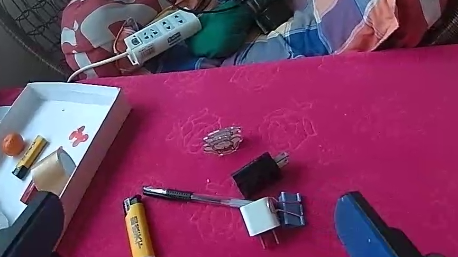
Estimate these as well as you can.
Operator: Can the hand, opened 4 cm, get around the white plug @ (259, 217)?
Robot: Yes
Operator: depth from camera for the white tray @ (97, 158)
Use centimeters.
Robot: 41.0 cm
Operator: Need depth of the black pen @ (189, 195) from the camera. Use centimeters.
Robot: 33.0 cm
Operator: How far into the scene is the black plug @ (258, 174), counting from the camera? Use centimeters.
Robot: 29.6 cm
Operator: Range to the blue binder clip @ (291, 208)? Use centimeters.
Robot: 27.5 cm
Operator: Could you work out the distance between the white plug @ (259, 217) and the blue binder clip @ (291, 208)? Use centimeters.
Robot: 3.3 cm
